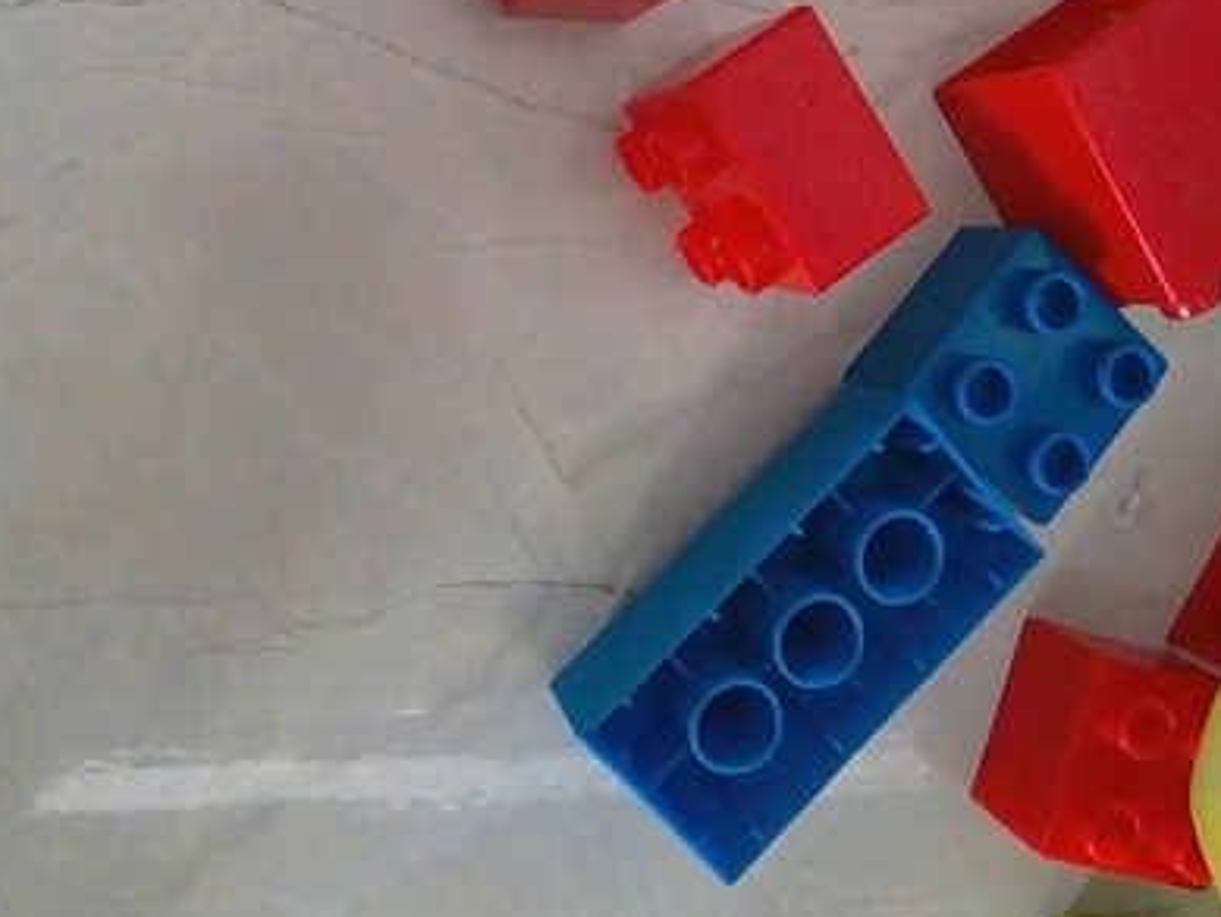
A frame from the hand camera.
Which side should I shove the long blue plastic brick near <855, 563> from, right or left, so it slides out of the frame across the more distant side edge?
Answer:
right
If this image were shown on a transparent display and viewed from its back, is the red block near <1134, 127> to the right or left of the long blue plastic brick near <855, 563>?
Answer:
left
